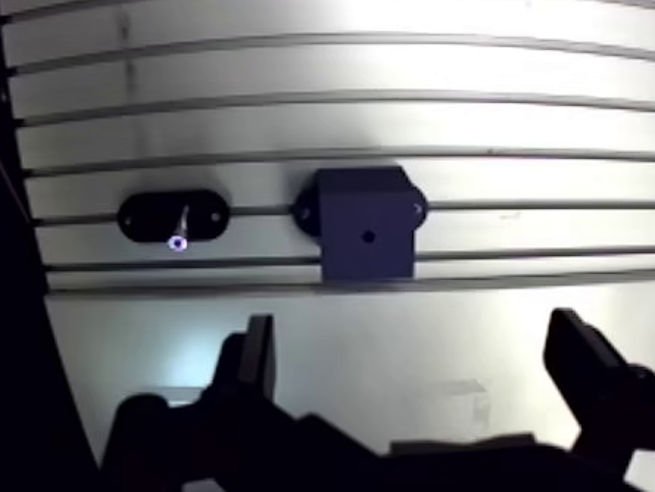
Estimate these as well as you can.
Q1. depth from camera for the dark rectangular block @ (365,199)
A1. 0.429 metres

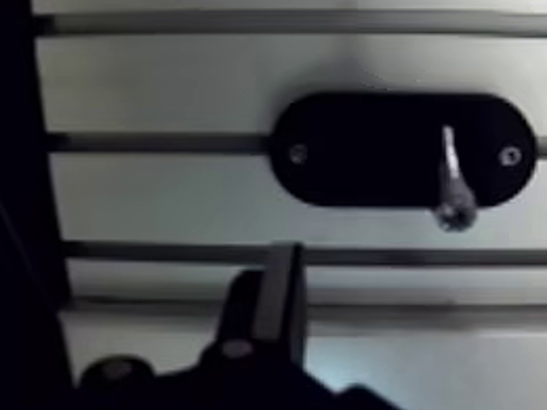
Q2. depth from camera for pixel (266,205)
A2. 0.334 metres

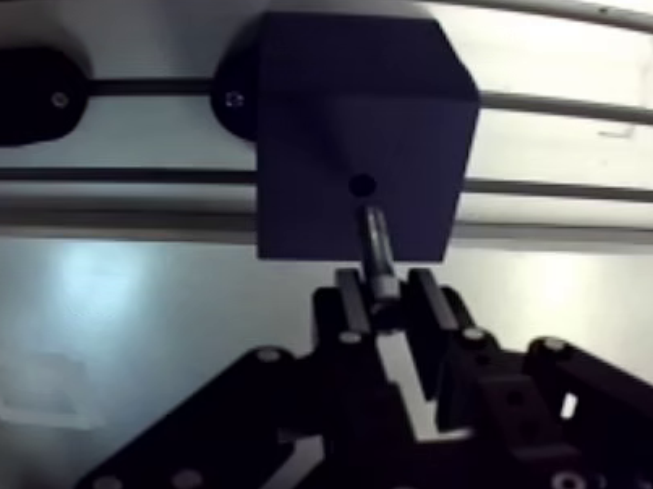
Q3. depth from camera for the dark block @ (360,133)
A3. 0.206 metres

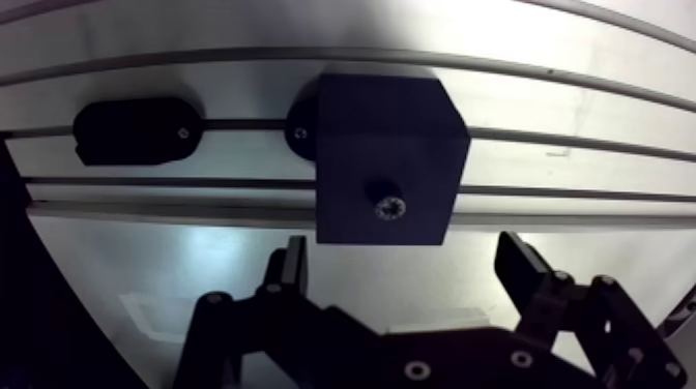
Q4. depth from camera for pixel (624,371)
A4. 0.083 metres

